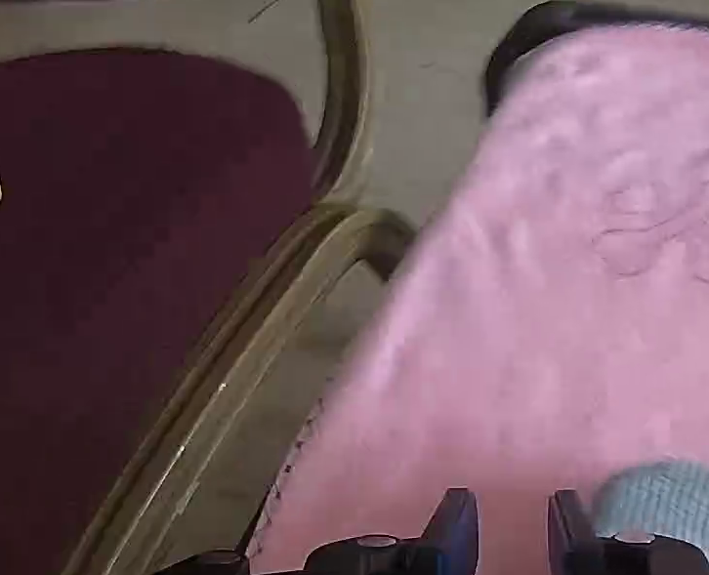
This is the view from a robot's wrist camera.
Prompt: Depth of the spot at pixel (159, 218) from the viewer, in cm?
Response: The distance from the camera to the spot at pixel (159, 218) is 26.7 centimetres.

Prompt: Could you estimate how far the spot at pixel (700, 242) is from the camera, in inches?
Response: From where the picture was taken, the spot at pixel (700, 242) is about 10.2 inches away.

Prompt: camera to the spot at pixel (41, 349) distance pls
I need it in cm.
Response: The estimated depth of the spot at pixel (41, 349) from the camera is 22.7 centimetres.

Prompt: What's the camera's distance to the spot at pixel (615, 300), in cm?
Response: The camera is separated from the spot at pixel (615, 300) by 24.9 centimetres.

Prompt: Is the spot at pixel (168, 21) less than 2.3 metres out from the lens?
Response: Yep

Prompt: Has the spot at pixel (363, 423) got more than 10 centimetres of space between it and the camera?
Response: Yep

